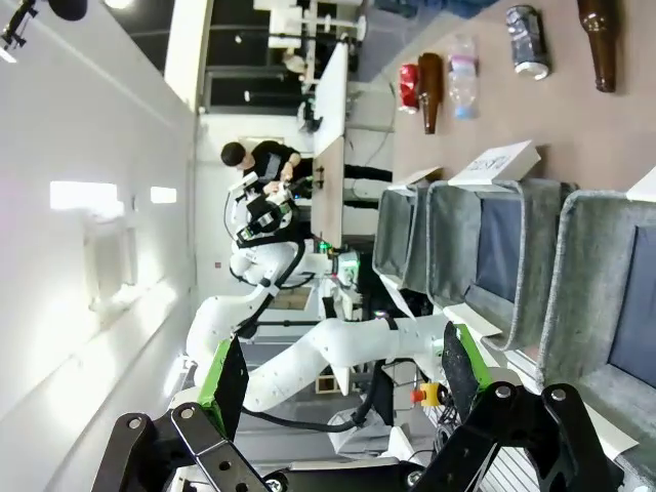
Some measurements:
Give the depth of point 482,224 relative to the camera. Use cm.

64.3 centimetres

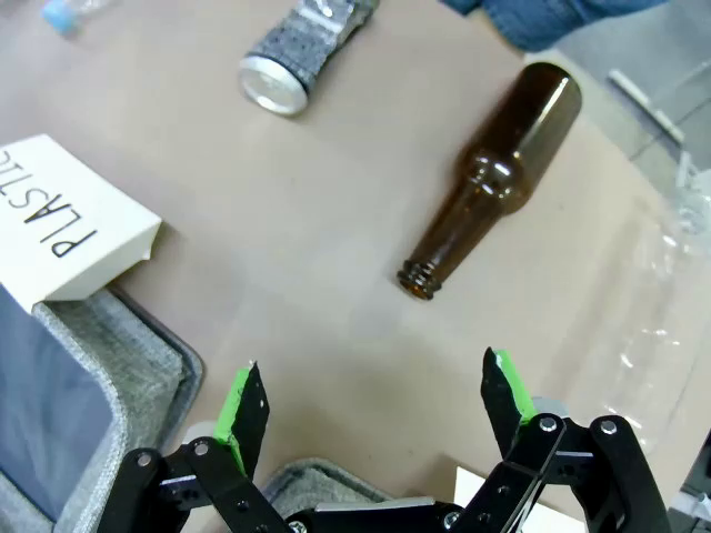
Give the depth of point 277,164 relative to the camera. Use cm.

25.8 centimetres

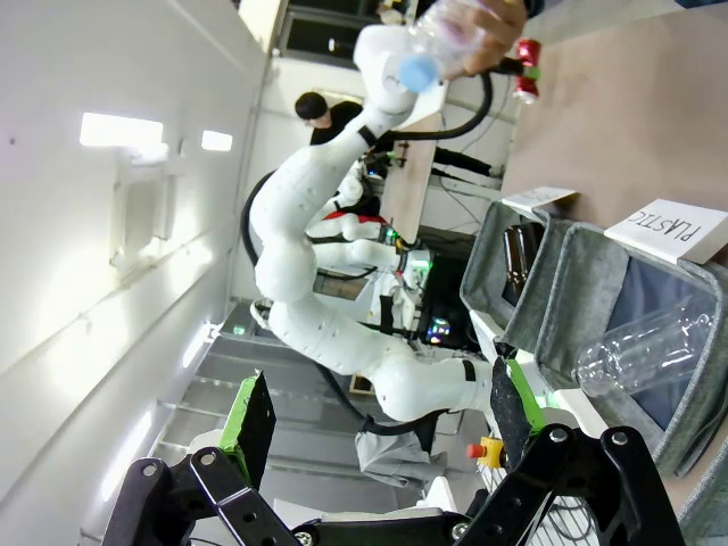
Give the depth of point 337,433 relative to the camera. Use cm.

402.6 centimetres

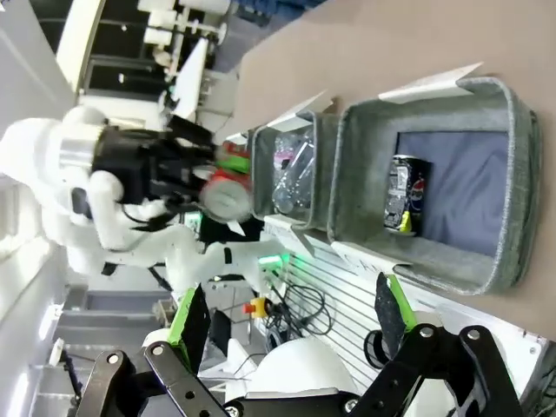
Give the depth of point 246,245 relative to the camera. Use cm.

109.3 centimetres

